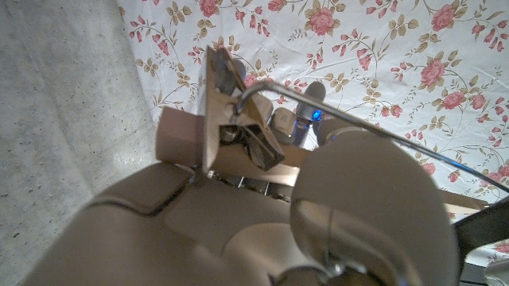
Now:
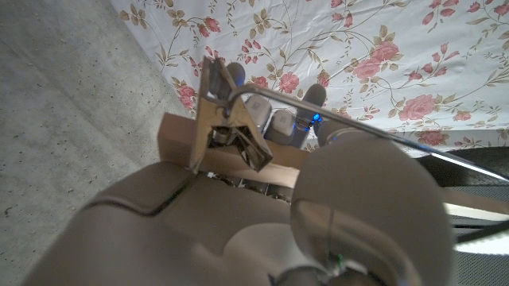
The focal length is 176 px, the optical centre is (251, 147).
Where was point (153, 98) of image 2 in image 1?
[130, 127]
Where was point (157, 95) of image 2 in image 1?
[134, 126]
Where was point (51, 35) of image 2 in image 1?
[68, 55]
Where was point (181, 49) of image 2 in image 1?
[176, 100]
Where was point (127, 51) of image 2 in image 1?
[125, 84]
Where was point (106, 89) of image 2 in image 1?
[92, 108]
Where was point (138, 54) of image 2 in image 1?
[133, 89]
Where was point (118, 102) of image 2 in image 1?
[98, 122]
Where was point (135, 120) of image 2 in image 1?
[106, 142]
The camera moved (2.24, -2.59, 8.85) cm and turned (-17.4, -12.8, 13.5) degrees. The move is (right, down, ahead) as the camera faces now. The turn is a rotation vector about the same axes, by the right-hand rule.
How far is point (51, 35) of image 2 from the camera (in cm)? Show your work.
Same point in image 1: (68, 55)
Lens distortion: small, but non-square pixels can throw off triangulation
Depth ≈ 38.9 cm
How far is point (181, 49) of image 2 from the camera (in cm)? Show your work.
Same point in image 1: (176, 100)
Lens distortion: small, but non-square pixels can throw off triangulation
Depth ≈ 49.8 cm
